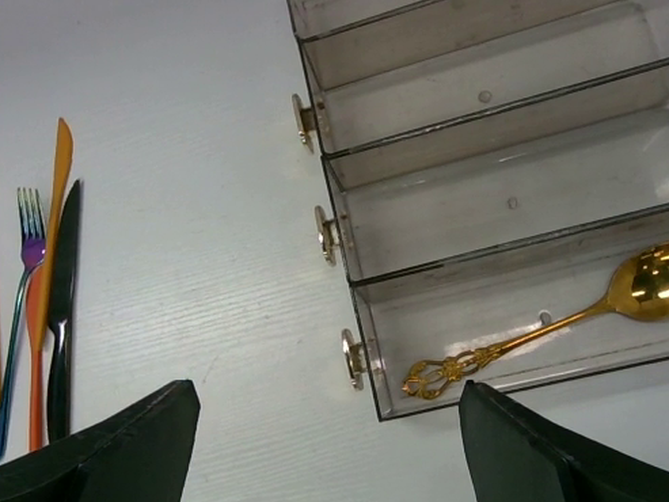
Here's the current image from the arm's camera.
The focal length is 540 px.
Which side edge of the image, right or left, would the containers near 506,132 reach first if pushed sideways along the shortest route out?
right
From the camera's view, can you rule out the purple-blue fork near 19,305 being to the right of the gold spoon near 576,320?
yes
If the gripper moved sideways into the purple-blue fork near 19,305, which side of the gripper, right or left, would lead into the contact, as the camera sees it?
left
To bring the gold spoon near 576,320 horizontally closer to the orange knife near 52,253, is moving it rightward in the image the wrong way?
yes
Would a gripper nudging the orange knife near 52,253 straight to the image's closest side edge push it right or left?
left
